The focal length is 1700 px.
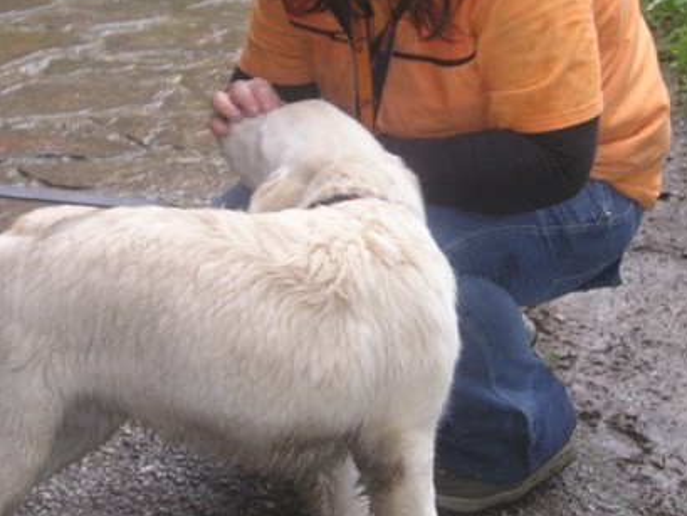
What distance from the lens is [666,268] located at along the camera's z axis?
182 inches

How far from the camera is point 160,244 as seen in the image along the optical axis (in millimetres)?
2809

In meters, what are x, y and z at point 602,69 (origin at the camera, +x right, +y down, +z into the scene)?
(0.51, -0.37, 3.38)

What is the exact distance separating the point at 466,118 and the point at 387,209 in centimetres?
44

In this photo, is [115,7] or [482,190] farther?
[115,7]

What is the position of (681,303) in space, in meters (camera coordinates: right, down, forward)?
(0.88, 0.12, 4.44)

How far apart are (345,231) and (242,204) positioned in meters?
0.84

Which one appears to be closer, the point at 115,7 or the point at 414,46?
the point at 414,46

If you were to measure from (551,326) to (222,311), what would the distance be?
5.66 feet

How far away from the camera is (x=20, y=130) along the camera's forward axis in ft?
15.5

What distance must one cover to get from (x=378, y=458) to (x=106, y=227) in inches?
23.7

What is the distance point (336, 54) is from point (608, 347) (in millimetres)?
1232

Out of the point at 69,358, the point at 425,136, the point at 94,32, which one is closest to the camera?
the point at 69,358

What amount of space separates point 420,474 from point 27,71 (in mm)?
2643

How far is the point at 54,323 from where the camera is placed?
109 inches

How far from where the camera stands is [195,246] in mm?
2806

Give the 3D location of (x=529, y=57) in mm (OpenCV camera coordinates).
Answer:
(338, -362, 3078)

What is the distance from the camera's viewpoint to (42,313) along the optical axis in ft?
9.09

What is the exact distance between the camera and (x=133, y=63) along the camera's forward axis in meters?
5.22

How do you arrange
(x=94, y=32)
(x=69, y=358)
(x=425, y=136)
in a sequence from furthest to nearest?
(x=94, y=32)
(x=425, y=136)
(x=69, y=358)

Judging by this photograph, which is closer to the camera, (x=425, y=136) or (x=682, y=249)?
(x=425, y=136)

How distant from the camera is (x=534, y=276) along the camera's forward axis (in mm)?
3480

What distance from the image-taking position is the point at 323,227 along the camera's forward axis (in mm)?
2865
